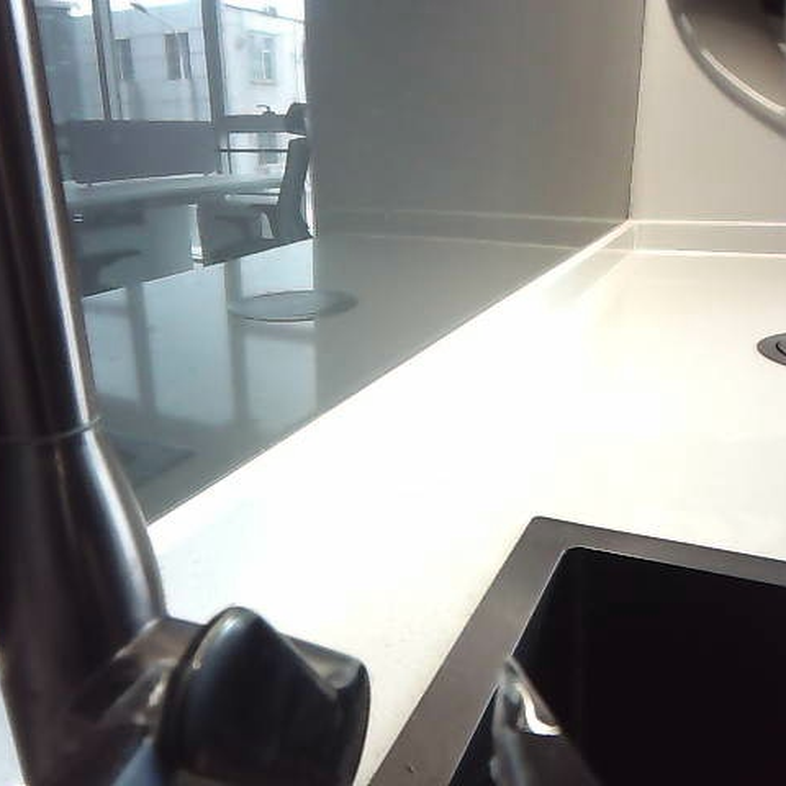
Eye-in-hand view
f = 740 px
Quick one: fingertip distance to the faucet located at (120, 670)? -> 106 millimetres
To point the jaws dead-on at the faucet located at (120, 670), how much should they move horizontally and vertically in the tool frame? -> 61 millimetres left, 64 millimetres down
